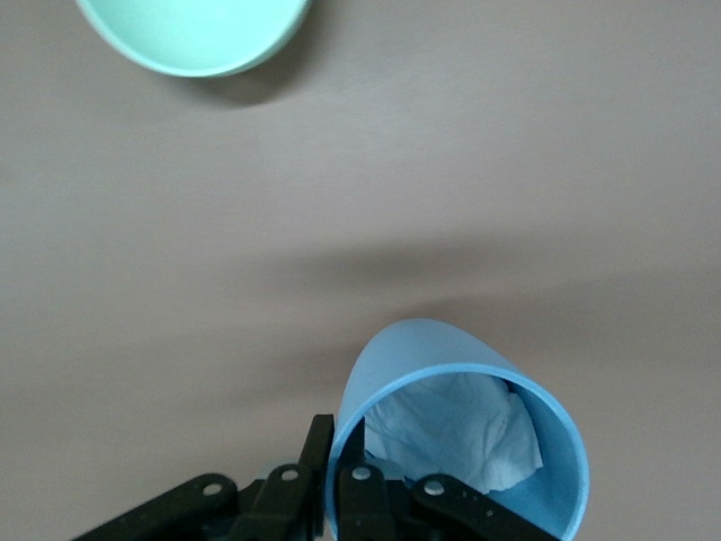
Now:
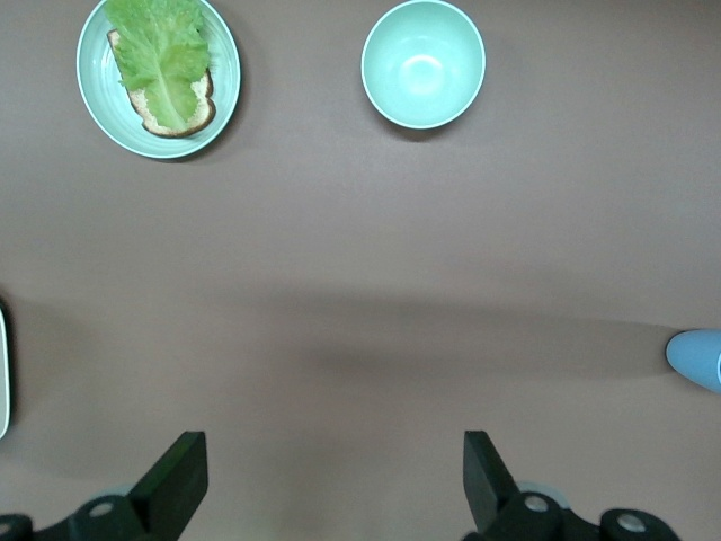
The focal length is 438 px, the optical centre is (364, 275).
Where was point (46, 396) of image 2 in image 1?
out of view
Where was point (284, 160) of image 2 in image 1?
[39, 196]
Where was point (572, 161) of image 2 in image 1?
[550, 72]
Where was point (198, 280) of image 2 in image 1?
out of view
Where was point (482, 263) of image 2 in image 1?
[429, 293]
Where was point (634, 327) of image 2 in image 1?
out of view
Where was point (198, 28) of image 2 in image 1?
out of view
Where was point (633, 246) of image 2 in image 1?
[695, 202]
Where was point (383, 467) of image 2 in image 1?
out of view
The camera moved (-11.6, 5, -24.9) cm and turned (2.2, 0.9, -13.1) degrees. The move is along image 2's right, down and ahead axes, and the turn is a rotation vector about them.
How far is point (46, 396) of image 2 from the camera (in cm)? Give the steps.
Match in image 1: out of view, so can't triangulate
Depth by eye ~ 62.7 cm
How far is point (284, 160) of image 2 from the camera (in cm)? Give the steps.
Match in image 1: (39, 196)
Lens distortion: small
Without the rotation = (39, 196) rotated by (-2.2, -0.9, 13.1) degrees = (56, 140)
Shift in x = 56 - 284 = -228 px
Pixels from centre = 56 - 364 = -308 px
Depth = (focal length * move right - pixels from centre * move ahead) / shift = (438 * (-11.6) - (-308) * (-24.9)) / (-228) = (-5080.8 - 7669.2) / (-228) = -12750 / (-228) = 55.9 cm
